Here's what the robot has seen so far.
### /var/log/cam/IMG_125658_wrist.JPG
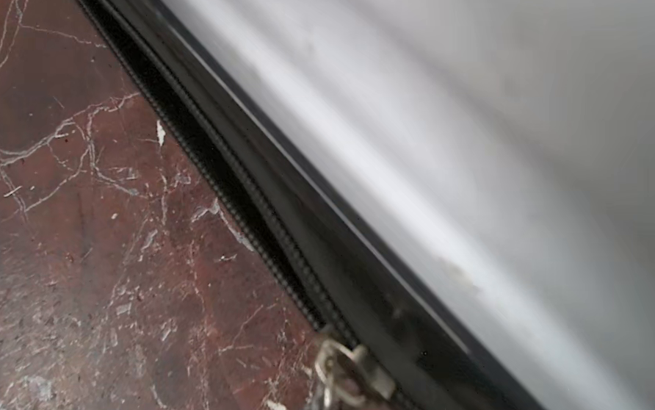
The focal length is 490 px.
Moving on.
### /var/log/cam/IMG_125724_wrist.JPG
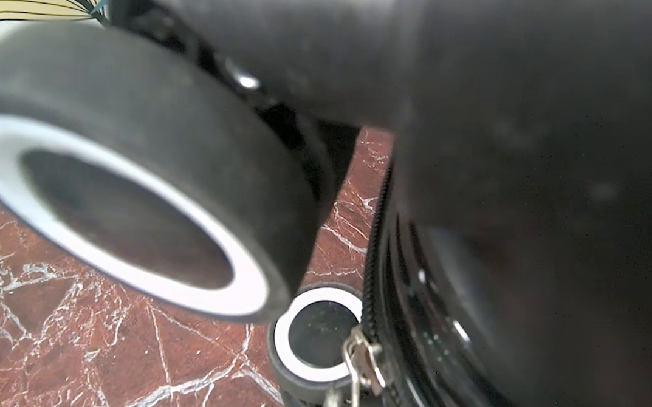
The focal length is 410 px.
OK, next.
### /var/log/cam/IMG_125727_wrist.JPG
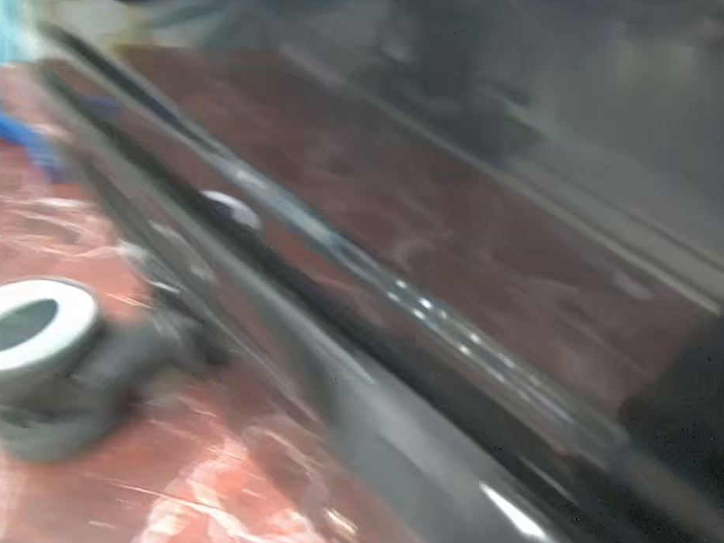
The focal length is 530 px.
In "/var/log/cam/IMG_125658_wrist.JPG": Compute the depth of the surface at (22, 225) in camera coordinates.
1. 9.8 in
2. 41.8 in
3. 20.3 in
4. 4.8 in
1
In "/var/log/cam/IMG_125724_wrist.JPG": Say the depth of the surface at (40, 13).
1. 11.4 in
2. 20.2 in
2
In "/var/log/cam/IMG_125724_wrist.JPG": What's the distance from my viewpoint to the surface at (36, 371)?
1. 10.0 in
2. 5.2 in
1
